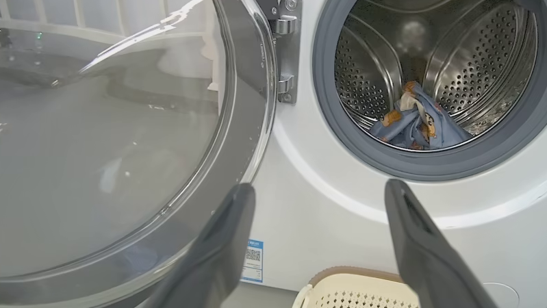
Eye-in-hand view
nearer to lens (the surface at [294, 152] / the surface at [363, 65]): The surface at [294, 152]
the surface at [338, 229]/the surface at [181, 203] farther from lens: The surface at [338, 229]
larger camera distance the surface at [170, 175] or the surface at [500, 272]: The surface at [500, 272]
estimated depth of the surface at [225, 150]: 33.3 cm
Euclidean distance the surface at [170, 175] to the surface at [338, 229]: 28.7 cm
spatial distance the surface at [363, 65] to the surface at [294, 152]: 29.4 cm
